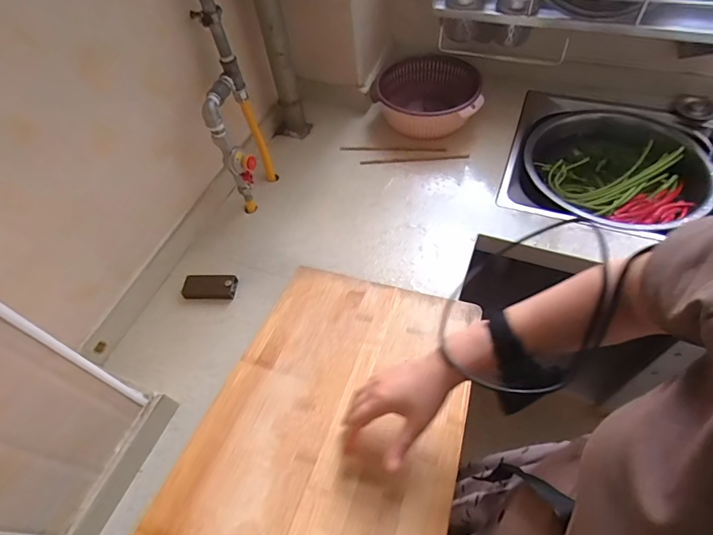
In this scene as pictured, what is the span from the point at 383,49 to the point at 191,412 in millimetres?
954

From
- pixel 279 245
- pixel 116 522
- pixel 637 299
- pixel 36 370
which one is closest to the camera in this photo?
pixel 637 299

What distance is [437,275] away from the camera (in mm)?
756

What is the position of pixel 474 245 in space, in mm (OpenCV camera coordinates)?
(221, -40, 796)

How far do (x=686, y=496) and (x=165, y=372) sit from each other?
2.255ft

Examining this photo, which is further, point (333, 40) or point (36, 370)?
point (333, 40)

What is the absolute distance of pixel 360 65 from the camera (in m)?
1.02

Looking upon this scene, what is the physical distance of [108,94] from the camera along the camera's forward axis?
0.65m

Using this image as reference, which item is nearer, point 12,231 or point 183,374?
point 12,231

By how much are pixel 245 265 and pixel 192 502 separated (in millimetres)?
422

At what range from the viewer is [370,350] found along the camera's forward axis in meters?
0.63

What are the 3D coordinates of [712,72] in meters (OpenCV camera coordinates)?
(0.733, -0.400, 0.872)

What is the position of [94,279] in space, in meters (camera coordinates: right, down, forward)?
(-0.421, 0.019, 0.690)

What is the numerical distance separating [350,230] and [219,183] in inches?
11.19

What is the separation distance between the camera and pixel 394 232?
0.82m

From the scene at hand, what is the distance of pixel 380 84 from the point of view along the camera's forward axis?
1.00 metres

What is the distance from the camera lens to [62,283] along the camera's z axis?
2.124ft

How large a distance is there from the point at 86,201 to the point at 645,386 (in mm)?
1161

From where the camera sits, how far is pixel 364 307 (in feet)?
2.29

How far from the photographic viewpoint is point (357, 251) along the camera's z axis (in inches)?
31.64

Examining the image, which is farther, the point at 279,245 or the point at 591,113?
the point at 591,113

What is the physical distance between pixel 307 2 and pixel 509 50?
0.47 m

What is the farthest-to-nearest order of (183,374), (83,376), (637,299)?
(183,374) > (83,376) > (637,299)
